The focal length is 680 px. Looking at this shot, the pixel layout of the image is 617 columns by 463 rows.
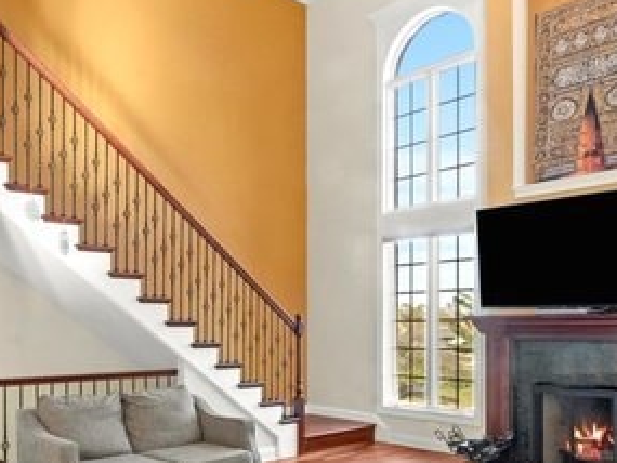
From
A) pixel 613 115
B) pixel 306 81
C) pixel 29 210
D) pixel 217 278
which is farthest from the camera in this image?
pixel 306 81

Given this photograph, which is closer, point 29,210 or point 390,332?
point 29,210

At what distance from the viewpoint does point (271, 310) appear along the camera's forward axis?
24.5 feet

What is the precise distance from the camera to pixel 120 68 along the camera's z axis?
287 inches

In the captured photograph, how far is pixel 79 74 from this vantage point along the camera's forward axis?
697 cm

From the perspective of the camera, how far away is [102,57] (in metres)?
7.16

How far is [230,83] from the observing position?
27.0 feet

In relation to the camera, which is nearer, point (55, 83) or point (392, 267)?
point (55, 83)

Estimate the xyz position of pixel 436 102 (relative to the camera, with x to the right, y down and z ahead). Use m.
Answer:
(1.41, -1.37, 7.70)

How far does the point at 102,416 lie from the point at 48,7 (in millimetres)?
4112

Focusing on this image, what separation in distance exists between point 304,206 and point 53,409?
481cm

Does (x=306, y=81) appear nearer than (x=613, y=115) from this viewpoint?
No

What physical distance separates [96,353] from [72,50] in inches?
116

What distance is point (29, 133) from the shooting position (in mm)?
5604

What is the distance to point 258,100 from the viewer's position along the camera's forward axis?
8513 mm

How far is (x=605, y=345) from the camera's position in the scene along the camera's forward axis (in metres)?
5.58

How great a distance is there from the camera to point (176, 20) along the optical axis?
25.7ft

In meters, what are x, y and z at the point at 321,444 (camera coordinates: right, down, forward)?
(0.13, 2.22, 6.85)

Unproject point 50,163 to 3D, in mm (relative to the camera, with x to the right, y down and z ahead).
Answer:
(-2184, -548, 5982)

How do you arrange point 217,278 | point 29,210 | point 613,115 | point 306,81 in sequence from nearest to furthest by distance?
point 29,210, point 613,115, point 217,278, point 306,81

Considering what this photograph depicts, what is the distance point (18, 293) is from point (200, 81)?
312 cm

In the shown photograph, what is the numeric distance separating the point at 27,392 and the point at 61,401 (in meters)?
1.70

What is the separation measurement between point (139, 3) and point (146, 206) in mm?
2254
